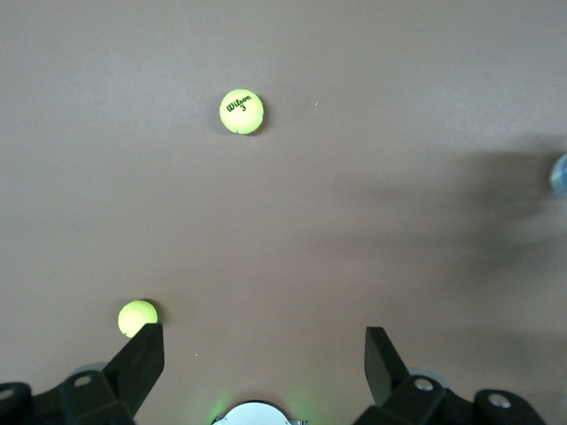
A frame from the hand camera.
* **the spot at pixel 526,80 vs the spot at pixel 182,393 farther:** the spot at pixel 182,393
* **Euclidean the spot at pixel 83,204–the spot at pixel 41,66:** 23.8 centimetres
* **the spot at pixel 83,204 camera depth:** 61.8 centimetres
* **Euclidean distance the spot at pixel 182,393 to the spot at pixel 308,43:** 71.0 centimetres
